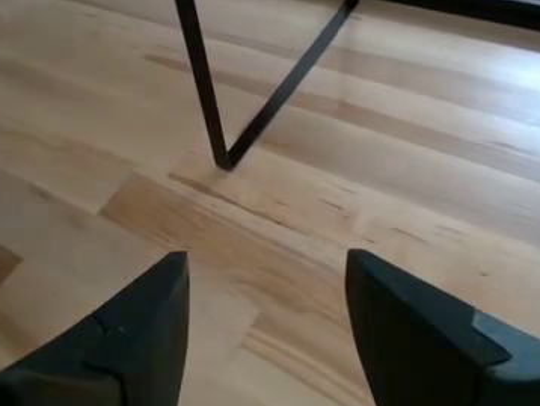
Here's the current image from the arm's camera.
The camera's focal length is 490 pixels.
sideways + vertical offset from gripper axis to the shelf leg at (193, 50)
Go 28 mm left and 35 mm up.
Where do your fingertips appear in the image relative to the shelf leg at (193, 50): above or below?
In the image, the fingertips are below the shelf leg at (193, 50).
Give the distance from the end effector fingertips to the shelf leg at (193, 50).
Around 155 mm to the shelf leg at (193, 50).
